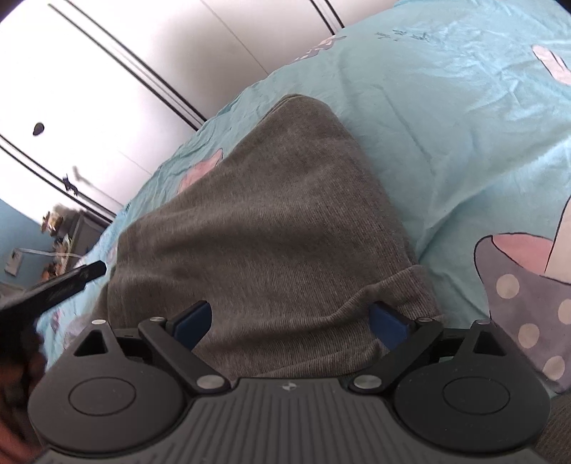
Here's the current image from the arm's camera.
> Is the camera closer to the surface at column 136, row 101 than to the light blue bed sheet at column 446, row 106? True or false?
False.
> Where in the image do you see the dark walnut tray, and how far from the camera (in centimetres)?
Not found.
